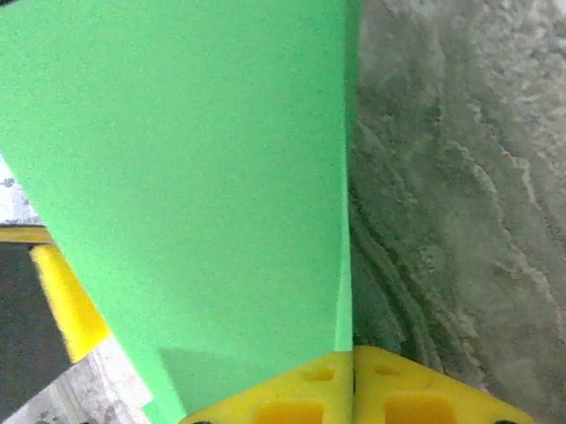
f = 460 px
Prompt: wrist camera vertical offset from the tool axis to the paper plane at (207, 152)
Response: Up 4.1 centimetres

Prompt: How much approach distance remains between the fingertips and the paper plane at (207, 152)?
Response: 1.9 centimetres

